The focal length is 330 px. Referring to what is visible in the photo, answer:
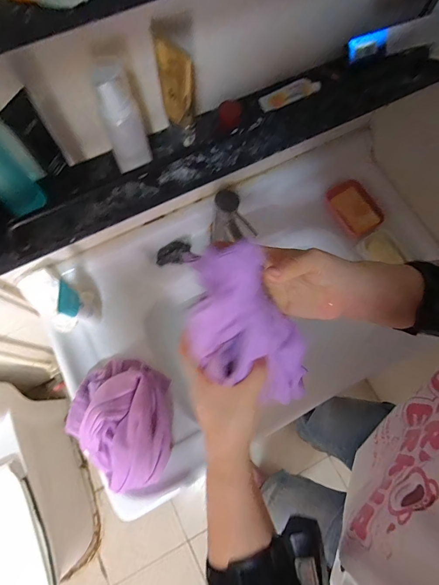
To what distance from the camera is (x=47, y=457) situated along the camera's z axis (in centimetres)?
114.8

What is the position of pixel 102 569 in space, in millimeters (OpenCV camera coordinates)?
(-420, 995, 1165)

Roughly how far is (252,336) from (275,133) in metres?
0.31

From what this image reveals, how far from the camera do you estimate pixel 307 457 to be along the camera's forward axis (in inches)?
52.44

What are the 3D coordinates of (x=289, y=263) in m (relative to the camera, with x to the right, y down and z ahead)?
(0.063, -0.026, 0.296)

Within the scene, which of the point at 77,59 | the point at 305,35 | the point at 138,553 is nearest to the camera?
the point at 77,59

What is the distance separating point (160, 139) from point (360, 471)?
0.52 meters

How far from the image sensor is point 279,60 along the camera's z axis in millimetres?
548

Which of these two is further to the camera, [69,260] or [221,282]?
[69,260]

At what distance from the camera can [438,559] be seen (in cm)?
20.4

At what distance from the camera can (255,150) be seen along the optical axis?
45.2 centimetres

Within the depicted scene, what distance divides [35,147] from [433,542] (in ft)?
1.53

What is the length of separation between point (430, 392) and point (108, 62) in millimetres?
468

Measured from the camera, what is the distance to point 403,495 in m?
0.27

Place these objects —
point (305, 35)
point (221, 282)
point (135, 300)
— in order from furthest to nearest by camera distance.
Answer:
1. point (135, 300)
2. point (305, 35)
3. point (221, 282)

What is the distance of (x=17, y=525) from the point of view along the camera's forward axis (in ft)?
3.29

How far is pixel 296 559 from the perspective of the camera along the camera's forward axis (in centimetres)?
28.6

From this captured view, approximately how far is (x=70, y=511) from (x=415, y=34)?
1565 mm

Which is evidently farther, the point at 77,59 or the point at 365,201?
the point at 365,201

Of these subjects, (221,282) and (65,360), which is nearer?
(221,282)

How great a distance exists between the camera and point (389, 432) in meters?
0.41

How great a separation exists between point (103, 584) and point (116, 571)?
2.13 inches

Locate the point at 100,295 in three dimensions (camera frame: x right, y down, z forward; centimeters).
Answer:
(-24.5, 0.7, 67.2)
